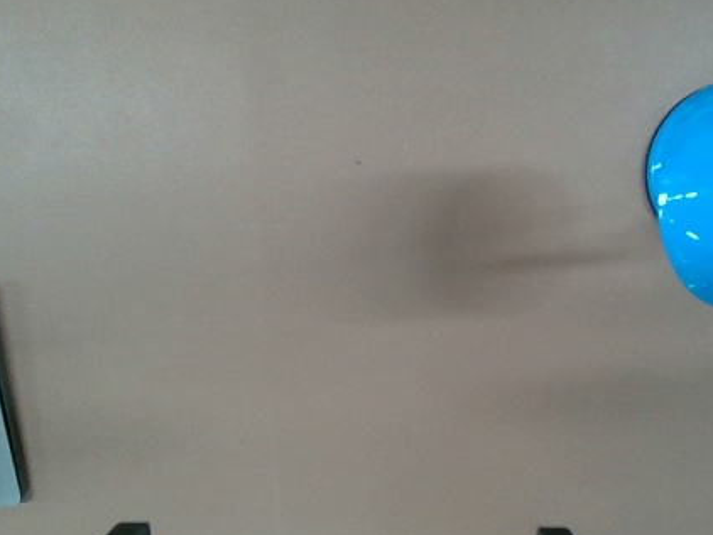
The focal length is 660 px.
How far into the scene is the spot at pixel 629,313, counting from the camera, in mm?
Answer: ~563 mm
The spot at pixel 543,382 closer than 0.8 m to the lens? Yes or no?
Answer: yes
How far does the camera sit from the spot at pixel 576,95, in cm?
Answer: ~54.0 cm
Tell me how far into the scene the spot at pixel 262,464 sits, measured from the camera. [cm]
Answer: ~59.7 cm
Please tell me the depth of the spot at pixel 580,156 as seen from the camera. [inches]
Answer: ~21.5 in
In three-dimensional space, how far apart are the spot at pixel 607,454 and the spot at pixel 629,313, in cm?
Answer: ~13.4 cm
